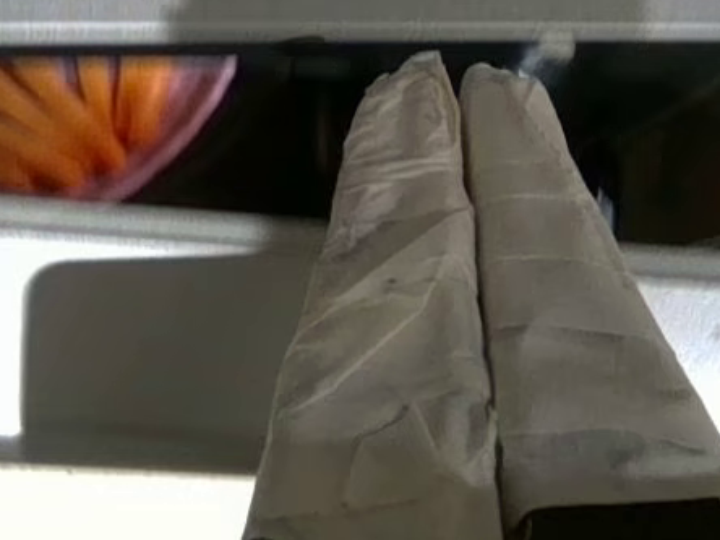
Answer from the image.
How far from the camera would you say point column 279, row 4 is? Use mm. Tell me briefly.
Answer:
Point column 279, row 4 lies at roughly 137mm from the camera.
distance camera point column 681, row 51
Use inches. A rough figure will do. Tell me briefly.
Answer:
From where the picture was taken, point column 681, row 51 is about 6in away.
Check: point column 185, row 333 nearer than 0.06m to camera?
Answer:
No.
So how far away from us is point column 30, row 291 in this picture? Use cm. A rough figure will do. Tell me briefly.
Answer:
Measured from the camera, point column 30, row 291 is 14cm away.
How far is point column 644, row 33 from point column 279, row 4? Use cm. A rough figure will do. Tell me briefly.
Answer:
The 3D distance between point column 644, row 33 and point column 279, row 4 comes to 5cm.
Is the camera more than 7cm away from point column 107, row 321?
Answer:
Yes.
